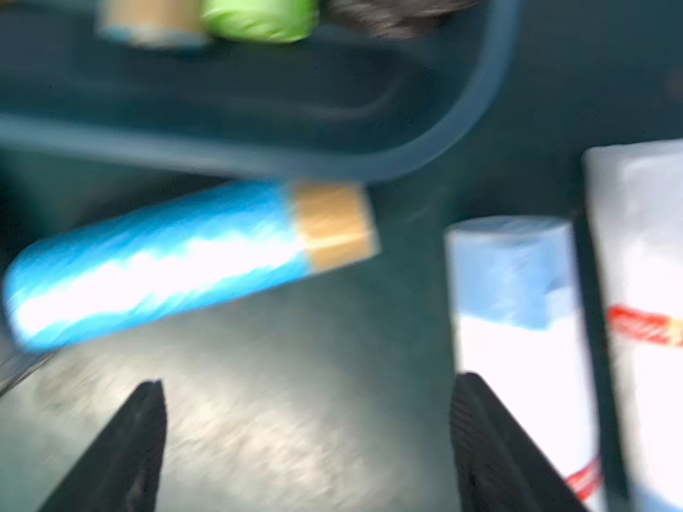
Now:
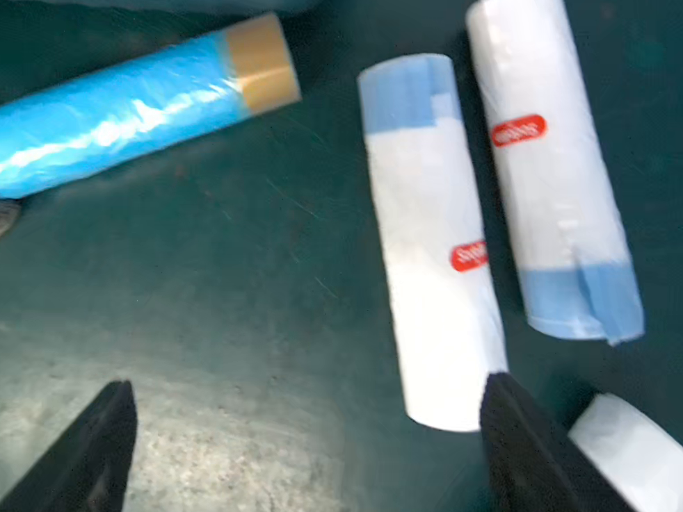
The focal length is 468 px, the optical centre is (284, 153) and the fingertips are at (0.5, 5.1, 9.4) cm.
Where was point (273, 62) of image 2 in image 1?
[349, 228]
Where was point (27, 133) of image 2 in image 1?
[70, 291]
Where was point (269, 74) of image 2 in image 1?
[343, 240]
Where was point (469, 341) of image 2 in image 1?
out of view
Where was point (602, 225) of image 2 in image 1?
out of view
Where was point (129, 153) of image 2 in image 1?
[183, 311]
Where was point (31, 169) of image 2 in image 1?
[74, 330]
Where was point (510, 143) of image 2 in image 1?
[638, 338]
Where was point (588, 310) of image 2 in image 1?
out of view
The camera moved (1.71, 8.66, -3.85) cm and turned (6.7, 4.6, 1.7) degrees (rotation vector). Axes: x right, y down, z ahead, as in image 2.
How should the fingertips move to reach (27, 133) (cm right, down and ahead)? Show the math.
Match in image 1: (70, 291)
Lens distortion: small
With the camera's turn undone = (70, 291) rotated by (-6.7, -4.6, -1.7) degrees = (17, 368)
Parallax in y = 368 - 133 = 235 px
Pixels from centre = 368 - 153 = 215 px
Depth = (focal length · move down - pixels from centre · move ahead) / parallax = (468 · 8.66 - 215 · (-3.85)) / 235 = (4052.88 - (-827.75)) / 235 = 4880.63 / 235 = 20.8 cm
Right of the camera = (x - centre x) · depth / focal length = (27 - 284) · 20.8 / 468 = -11.4 cm
Down from the camera = (y - centre y) · depth / focal length = (133 - 153) · 20.8 / 468 = -0.9 cm
From the fingertips = (right, down, depth) - fingertips = (-11.4, -0.9, 20.8) - (0.5, 5.1, 9.4) = (-11.9, -6.0, 11.4) cm
Between the fingers? no
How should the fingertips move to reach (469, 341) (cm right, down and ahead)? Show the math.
Match in image 1: out of view, so can't triangulate
Depth by eye ≈ 19.6 cm
Right of the camera ≈ 7.8 cm
Down from the camera ≈ 7.4 cm
From the fingertips = (right, down, depth) - fingertips = (7.8, 7.4, 19.6) - (0.5, 5.1, 9.4) = (7.3, 2.3, 10.2) cm
Between the fingers? no
